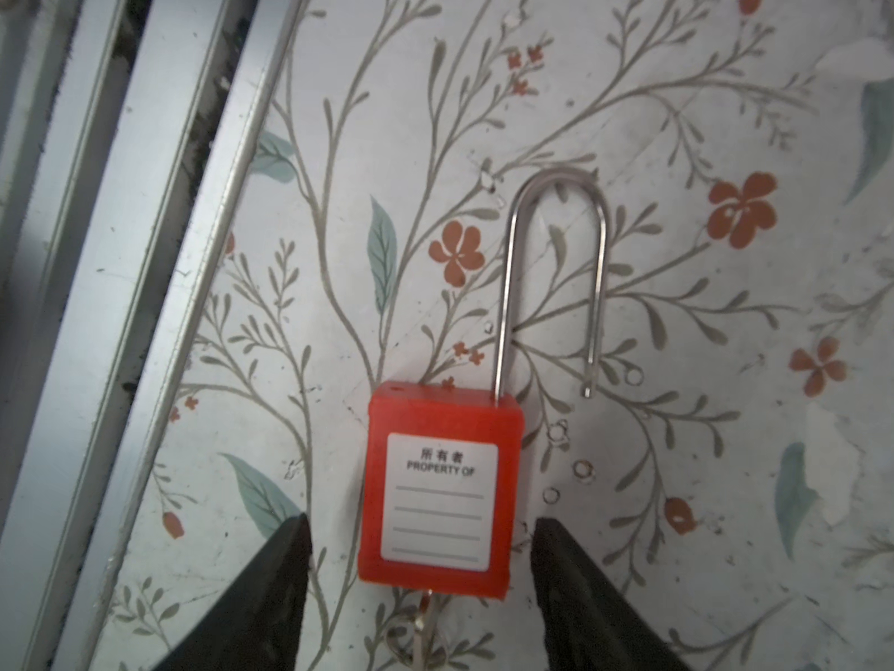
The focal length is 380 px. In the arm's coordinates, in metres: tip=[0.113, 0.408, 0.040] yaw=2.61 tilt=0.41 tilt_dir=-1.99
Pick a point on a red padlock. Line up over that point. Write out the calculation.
Red padlock: pixel (446, 436)
Where the gripper would land: (418, 539)
Error right in the image ≈ 0.007 m
Error up in the image ≈ 0.025 m
Image right, in the arm's axes = (cos(yaw), sin(yaw)) = (cos(2.61), sin(2.61)) = (-0.862, 0.507)
Image up, in the arm's axes = (-sin(yaw), cos(yaw)) = (-0.507, -0.862)
Move = error right · image right + error up · image up = 0.007 · (-0.862, 0.507) + 0.025 · (-0.507, -0.862) = (-0.019, -0.018) m
Target = tip + move = (0.113, 0.408) + (-0.019, -0.018) = (0.094, 0.390) m
Distance to move = √((-0.019)² + (-0.018)²) = 0.026 m
Lined up to begin with (within 0.02 m)? 0.026 ≥ 0.02, so no
